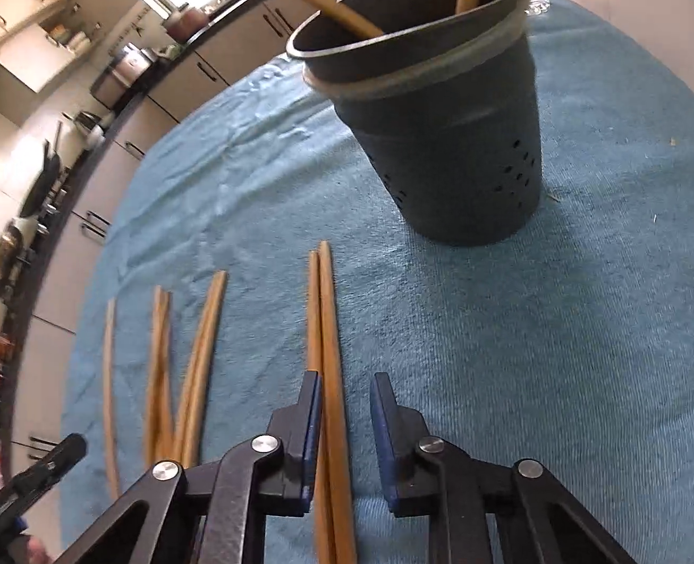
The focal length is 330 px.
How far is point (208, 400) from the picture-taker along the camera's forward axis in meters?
0.169

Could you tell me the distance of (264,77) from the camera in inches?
14.24

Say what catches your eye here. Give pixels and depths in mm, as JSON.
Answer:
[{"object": "dark holder", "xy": [433, 105], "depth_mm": 74}]

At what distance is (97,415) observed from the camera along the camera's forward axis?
0.751 ft

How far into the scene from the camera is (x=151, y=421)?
0.582 feet

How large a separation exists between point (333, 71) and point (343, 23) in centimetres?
4.7

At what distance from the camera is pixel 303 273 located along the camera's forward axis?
0.175m

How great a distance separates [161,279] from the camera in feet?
0.829

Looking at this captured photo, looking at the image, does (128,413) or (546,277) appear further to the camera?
(128,413)

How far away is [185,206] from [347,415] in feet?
0.858

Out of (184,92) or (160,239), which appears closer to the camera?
(160,239)

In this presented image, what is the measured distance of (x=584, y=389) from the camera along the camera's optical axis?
0.296 ft

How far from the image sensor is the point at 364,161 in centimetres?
19.2

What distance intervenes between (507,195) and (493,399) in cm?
7.5

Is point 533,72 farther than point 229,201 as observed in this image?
No

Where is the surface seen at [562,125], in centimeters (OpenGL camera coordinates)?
(12.0, 8.9, -13.8)

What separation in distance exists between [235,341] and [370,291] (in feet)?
0.277

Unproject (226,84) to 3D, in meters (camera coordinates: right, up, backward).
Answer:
(-0.539, 0.907, -1.214)
